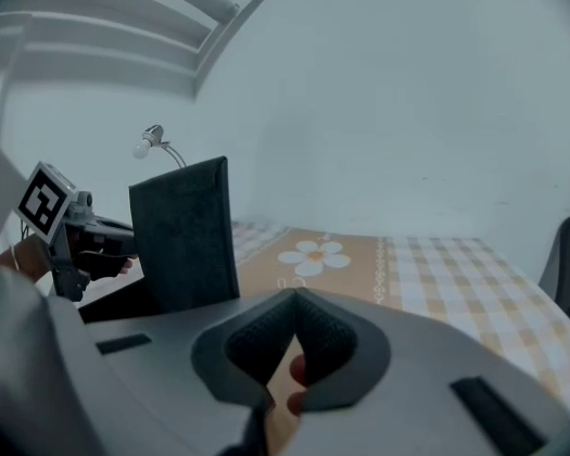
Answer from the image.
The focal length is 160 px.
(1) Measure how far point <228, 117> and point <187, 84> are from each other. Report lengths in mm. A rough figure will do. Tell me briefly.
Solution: Looks like 438 mm.
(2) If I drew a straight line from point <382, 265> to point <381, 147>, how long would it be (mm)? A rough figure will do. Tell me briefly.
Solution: Straight line: 328 mm.
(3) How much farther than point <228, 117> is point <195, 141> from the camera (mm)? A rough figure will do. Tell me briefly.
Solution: My estimate is 150 mm.
